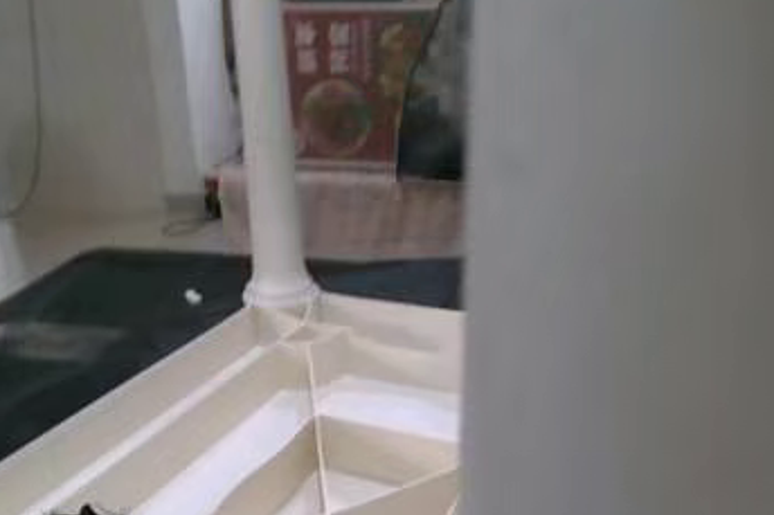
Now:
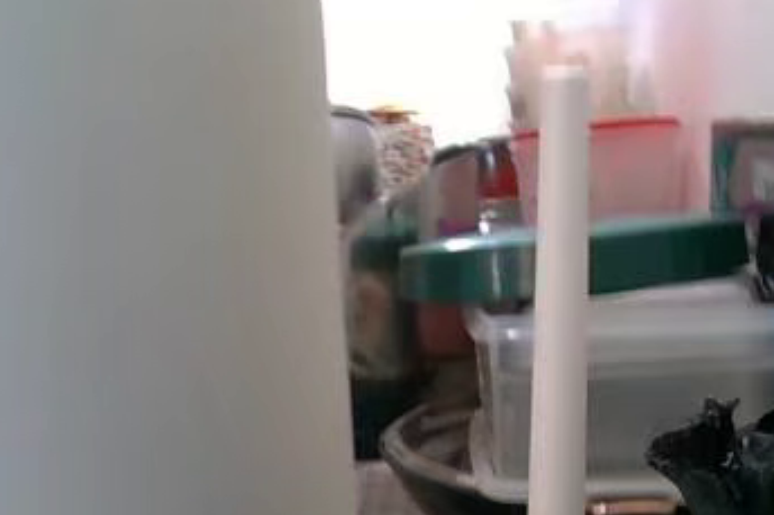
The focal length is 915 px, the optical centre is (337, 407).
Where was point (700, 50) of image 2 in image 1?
out of view
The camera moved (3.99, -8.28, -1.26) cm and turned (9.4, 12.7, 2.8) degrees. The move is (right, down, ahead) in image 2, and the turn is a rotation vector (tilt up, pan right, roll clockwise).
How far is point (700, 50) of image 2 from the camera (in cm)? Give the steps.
Match in image 1: out of view, so can't triangulate
Depth by eye: about 82.4 cm
